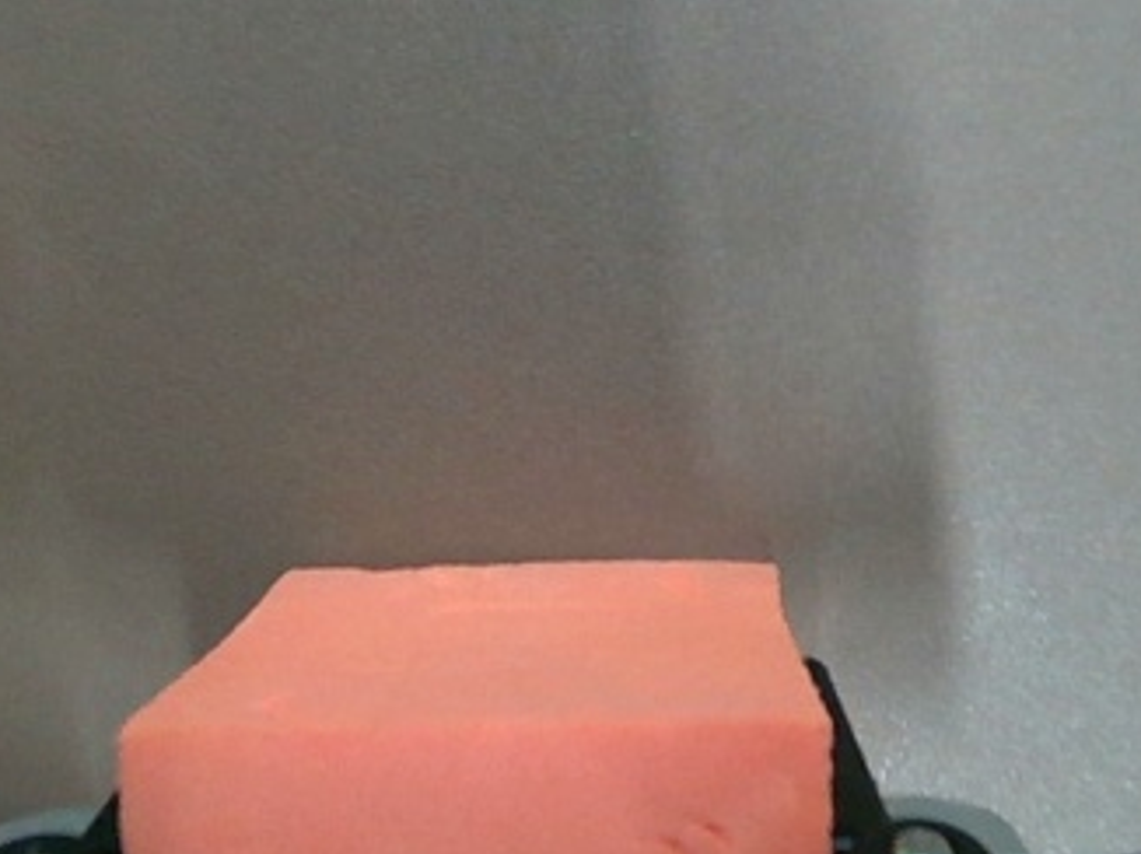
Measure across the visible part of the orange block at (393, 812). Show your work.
Actual size ≈ 5.7 cm
Edge pixels: (124, 812), (827, 812)
Apparent size = 827 - 124 = 703 px
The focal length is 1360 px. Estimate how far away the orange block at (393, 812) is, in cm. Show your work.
Distance = focal length × actual size / apparent size = 1360 × 5.7 / 703 = 11.0 cm
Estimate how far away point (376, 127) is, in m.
0.177
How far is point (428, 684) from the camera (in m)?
0.120
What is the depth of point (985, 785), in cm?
17.0
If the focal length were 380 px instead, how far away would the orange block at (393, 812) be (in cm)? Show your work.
Distance = focal length × actual size / apparent size = 380 × 5.7 / 703 = 3.1 cm
